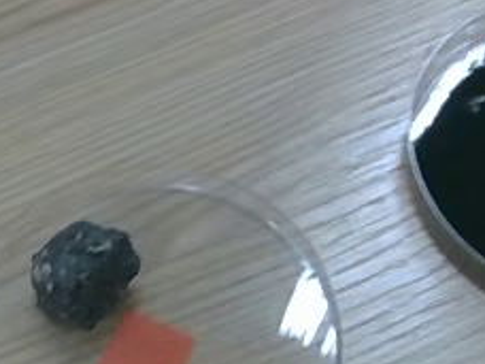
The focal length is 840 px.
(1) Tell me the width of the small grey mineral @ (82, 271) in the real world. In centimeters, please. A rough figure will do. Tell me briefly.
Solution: The physical width of the small grey mineral @ (82, 271) comes out to 3 centimeters.
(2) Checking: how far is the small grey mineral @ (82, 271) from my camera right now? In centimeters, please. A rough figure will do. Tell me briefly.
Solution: The small grey mineral @ (82, 271) has a depth from the camera of 18 centimeters.
